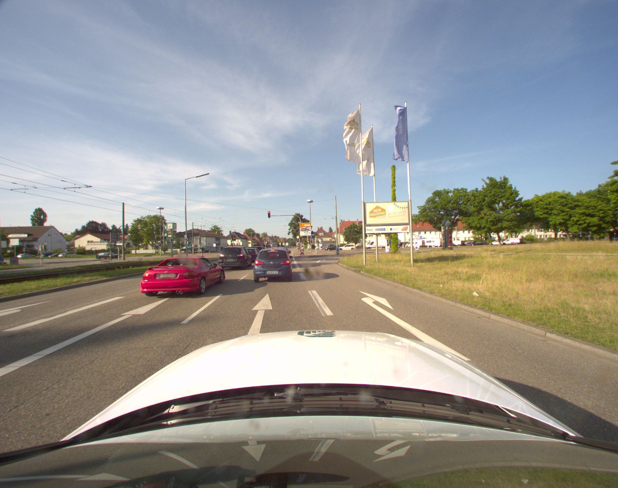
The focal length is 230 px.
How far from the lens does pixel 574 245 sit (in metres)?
22.6

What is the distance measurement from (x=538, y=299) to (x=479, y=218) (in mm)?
38044

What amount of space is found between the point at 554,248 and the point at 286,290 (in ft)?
98.6

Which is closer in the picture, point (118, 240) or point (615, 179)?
point (615, 179)

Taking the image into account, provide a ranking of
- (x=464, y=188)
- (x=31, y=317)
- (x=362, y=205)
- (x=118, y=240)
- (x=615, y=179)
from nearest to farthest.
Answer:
(x=31, y=317) < (x=362, y=205) < (x=615, y=179) < (x=118, y=240) < (x=464, y=188)

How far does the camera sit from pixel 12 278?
14.7 meters

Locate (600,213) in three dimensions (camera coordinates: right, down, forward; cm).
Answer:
(4366, -440, 3513)

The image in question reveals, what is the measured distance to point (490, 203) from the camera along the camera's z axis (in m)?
35.6

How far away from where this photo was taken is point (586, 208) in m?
35.6

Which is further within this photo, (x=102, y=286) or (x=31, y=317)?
(x=102, y=286)

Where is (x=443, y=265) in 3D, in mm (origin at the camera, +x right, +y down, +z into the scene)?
(8836, 1518, 15738)

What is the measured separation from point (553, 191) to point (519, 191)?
11.7 meters

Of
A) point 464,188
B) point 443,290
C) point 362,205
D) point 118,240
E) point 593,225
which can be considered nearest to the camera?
point 443,290

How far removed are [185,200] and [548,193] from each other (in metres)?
55.8

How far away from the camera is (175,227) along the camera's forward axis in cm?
3584

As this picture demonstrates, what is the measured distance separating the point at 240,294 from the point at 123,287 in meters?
5.23

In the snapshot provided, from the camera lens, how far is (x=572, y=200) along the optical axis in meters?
36.1

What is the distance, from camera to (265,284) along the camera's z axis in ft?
31.0

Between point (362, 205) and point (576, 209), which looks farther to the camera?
point (576, 209)

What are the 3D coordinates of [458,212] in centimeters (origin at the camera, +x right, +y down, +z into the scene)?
(3420, -704, 5443)

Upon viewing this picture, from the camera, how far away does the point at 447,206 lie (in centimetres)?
5005

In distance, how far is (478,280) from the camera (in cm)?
913

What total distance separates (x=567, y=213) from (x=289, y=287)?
48889 mm
